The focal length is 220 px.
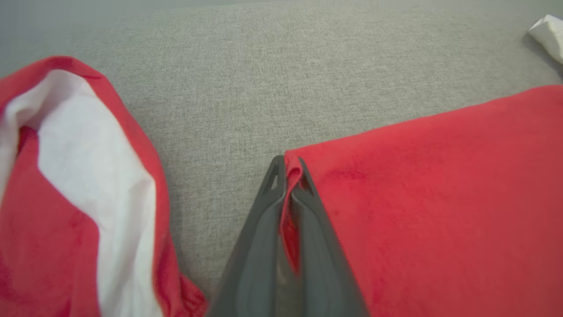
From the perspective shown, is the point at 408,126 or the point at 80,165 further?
the point at 408,126

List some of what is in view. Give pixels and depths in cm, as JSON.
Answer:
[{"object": "jersey", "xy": [440, 198], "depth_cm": 11.2}]

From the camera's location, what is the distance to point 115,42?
19.0cm

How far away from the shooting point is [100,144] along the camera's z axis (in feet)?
0.31

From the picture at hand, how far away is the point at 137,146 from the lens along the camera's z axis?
0.10 metres

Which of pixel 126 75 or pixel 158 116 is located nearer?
pixel 158 116

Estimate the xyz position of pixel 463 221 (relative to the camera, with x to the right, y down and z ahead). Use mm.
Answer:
(93, 36, 106)

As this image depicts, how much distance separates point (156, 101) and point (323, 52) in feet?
0.44

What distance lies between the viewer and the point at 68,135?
94mm

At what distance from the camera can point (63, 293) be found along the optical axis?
72 millimetres

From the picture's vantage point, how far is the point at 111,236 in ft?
0.27

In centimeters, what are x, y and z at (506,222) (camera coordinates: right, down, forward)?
(11.6, 3.7, 10.4)

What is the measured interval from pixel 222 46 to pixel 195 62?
0.093ft

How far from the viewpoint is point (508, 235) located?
101 millimetres

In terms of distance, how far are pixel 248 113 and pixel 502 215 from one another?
0.15 metres

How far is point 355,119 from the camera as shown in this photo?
0.14 metres

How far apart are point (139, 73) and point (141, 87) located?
1.8 centimetres

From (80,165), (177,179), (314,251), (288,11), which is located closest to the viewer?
(314,251)
